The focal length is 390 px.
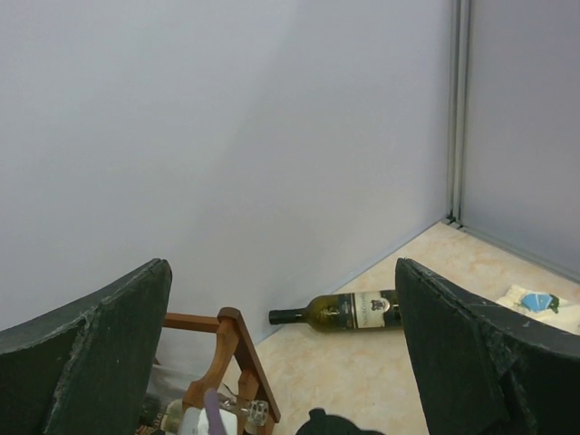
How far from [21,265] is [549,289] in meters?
0.916

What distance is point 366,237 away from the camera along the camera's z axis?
899 mm

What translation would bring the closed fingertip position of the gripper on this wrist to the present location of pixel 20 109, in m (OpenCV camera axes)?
(-0.320, -0.149, 0.308)

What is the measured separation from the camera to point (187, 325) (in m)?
0.551

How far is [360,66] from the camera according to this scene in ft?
2.343

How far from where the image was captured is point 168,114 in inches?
21.89

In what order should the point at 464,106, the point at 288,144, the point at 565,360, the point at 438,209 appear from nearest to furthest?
the point at 565,360 → the point at 288,144 → the point at 464,106 → the point at 438,209

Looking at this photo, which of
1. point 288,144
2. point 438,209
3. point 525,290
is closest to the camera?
point 288,144

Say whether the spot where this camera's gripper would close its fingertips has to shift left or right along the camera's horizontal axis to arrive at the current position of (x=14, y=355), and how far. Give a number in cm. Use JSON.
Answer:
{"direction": "left", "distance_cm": 4.2}

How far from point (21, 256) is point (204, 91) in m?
0.341

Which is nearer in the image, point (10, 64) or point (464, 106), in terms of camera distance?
point (10, 64)

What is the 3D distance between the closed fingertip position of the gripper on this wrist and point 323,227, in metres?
0.663

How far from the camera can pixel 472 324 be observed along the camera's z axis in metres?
0.090

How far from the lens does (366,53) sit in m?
0.711

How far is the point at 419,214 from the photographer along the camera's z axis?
0.979 metres

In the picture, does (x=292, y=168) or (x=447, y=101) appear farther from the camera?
(x=447, y=101)

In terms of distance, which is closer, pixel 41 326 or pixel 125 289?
pixel 41 326

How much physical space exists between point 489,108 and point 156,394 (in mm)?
848

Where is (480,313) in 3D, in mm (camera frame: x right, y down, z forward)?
(45, 23, 93)

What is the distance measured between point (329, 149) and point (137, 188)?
14.06 inches

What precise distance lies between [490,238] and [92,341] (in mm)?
1001

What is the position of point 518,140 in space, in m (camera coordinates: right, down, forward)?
(0.475, -0.161, 0.818)

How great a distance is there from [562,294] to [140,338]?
866 millimetres

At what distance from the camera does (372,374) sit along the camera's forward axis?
2.300ft

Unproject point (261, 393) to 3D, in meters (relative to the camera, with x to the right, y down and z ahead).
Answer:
(-0.044, 0.273, 0.603)

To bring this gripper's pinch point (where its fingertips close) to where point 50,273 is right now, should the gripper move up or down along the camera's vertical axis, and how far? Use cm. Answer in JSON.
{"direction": "down", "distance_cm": 6.0}

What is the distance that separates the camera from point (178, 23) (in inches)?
20.50
